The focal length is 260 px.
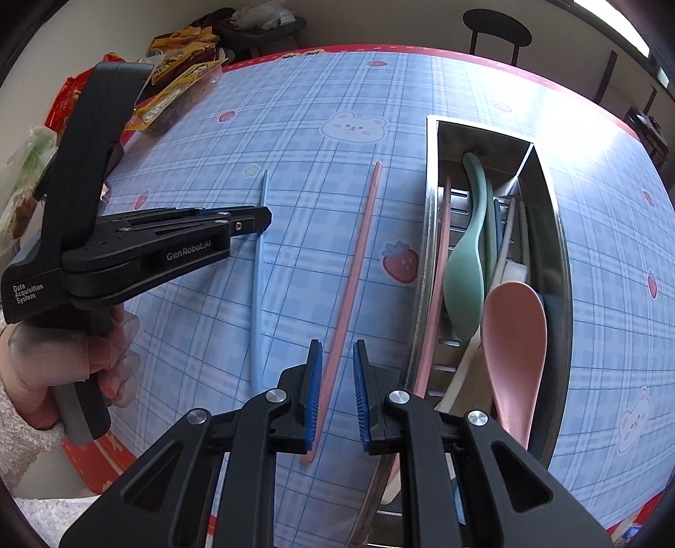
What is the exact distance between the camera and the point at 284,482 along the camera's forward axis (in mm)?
131

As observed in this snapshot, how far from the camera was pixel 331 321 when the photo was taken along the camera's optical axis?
0.163 metres

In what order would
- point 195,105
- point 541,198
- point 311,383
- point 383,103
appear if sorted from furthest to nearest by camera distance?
point 195,105, point 383,103, point 541,198, point 311,383

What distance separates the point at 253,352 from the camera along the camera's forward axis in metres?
0.165

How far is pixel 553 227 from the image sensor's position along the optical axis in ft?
0.391

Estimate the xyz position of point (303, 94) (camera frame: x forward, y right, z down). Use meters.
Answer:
(0.262, -0.040, -0.232)

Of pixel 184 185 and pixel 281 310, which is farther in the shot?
pixel 184 185

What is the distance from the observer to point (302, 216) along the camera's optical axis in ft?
0.639

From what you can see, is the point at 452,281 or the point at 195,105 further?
the point at 195,105

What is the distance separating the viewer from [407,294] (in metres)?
0.160

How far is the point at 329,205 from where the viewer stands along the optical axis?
19.4 centimetres

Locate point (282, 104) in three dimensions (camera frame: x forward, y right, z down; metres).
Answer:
(0.262, -0.067, -0.217)

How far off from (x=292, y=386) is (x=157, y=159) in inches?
15.16

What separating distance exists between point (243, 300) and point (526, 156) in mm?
252

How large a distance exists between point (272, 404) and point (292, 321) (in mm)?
101

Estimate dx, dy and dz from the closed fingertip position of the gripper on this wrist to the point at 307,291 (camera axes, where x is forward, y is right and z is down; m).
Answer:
(0.044, -0.020, -0.029)

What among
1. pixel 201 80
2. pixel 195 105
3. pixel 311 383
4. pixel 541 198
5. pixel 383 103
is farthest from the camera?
pixel 195 105

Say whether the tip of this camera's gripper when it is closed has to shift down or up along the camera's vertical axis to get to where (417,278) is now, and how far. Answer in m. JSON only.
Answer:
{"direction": "up", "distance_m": 0.038}

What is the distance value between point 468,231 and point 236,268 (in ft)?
0.548

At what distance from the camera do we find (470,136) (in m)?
0.159

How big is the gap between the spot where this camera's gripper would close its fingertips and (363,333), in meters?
0.033

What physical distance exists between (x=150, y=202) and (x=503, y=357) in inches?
14.50

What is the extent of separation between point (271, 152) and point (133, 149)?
0.359m

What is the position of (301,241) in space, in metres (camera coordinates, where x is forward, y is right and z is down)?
(0.187, -0.025, -0.028)

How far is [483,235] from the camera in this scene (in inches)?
6.38

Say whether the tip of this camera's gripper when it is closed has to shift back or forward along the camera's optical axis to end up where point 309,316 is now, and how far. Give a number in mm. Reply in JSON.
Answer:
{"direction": "forward", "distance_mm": 38}

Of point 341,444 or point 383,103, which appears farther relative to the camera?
point 383,103
